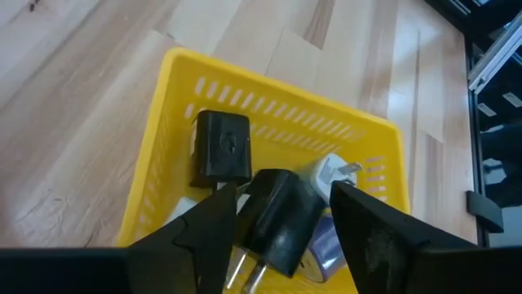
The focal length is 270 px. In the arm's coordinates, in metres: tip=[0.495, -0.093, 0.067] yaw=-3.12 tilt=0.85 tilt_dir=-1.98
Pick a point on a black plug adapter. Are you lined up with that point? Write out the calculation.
Black plug adapter: pixel (280, 220)
Spot straight below the gripper: (262, 206)
Gap right in the picture ~ 0.009 m
Gap up in the picture ~ -0.006 m
Picture right, in the arm's axes = (cos(yaw), sin(yaw)) = (cos(-3.12), sin(-3.12)) = (-1.000, -0.022)
Picture up, in the arm's axes = (-sin(yaw), cos(yaw)) = (0.022, -1.000)
Move = gap right * picture right + gap up * picture up = 0.009 * (-1.000, -0.022) + (-0.006) * (0.022, -1.000) = (-0.009, 0.006) m
New position = tip + move = (0.495, -0.093) + (-0.009, 0.006) = (0.486, -0.087) m
Length of the move = sqrt((-0.009)**2 + 0.006**2) = 0.011 m
Lined up (within 0.02 m)? 0.011 < 0.02, so yes
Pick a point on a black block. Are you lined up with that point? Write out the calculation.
Black block: pixel (223, 147)
Spot straight below the gripper: (262, 206)
Gap right in the picture ~ -0.017 m
Gap up in the picture ~ 0.034 m
Picture right, in the arm's axes = (cos(yaw), sin(yaw)) = (cos(-3.12), sin(-3.12)) = (-1.000, -0.022)
Picture up, in the arm's axes = (-sin(yaw), cos(yaw)) = (0.022, -1.000)
Move = gap right * picture right + gap up * picture up = -0.017 * (-1.000, -0.022) + 0.034 * (0.022, -1.000) = (0.018, -0.034) m
New position = tip + move = (0.495, -0.093) + (0.018, -0.034) = (0.513, -0.127) m
Length of the move = sqrt(0.018**2 + (-0.034)**2) = 0.038 m
Lined up (within 0.02 m)? 0.038 >= 0.02, so no
